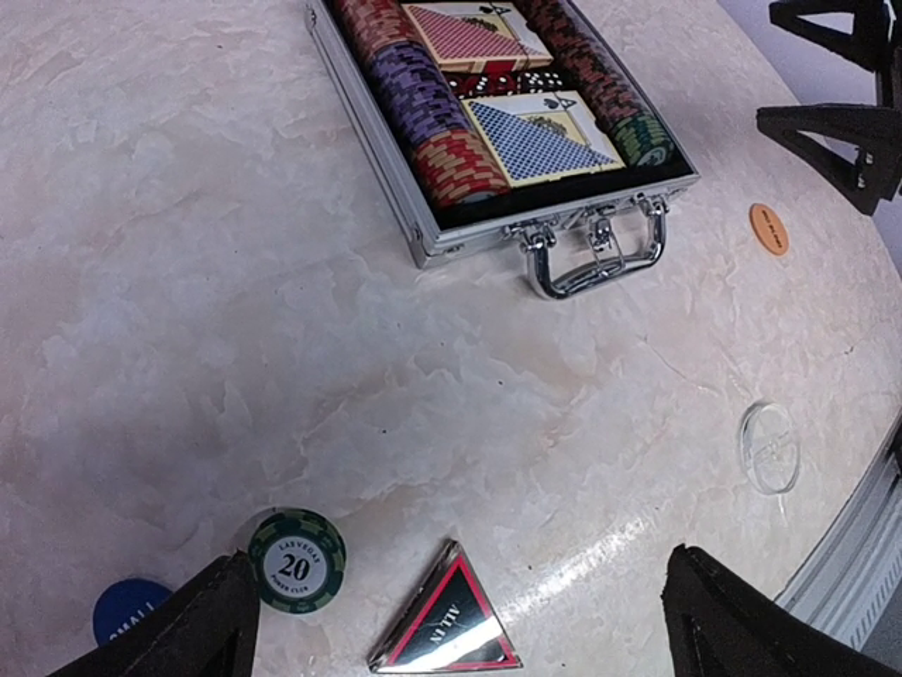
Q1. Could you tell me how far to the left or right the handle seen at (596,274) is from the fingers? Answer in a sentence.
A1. The side offset from the fingertips to the handle seen at (596,274) works out to 8.0 centimeters to the right.

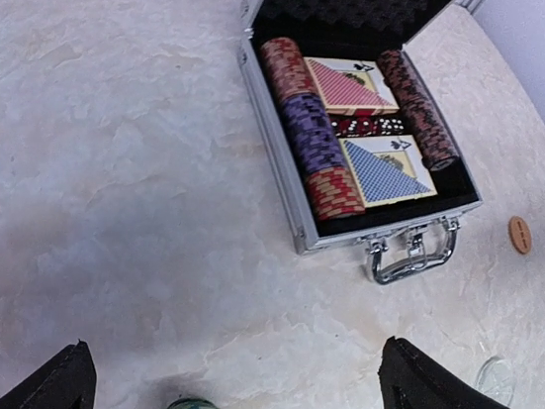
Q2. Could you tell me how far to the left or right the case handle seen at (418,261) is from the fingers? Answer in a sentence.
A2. The side offset from the fingertips to the case handle seen at (418,261) works out to 16.2 centimeters to the right.

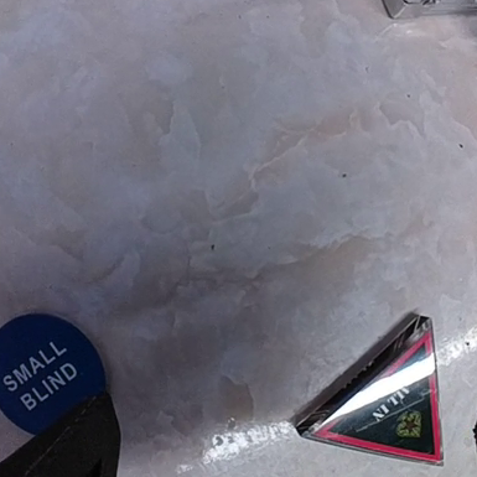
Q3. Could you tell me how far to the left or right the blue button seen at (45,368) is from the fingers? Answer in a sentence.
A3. The side offset from the fingertips to the blue button seen at (45,368) works out to 9.1 centimeters to the left.

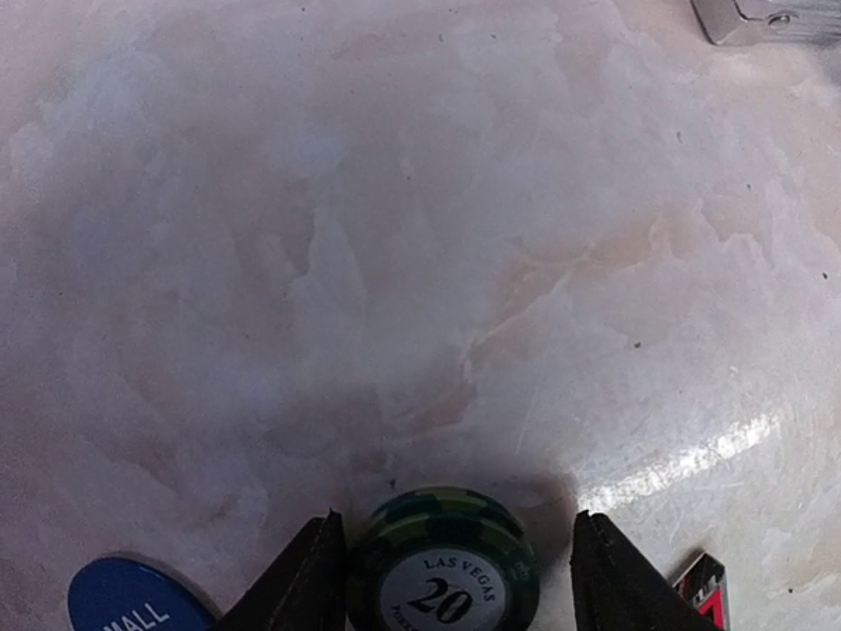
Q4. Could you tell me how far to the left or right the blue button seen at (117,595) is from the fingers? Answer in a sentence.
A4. The side offset from the fingertips to the blue button seen at (117,595) works out to 8.4 centimeters to the left.

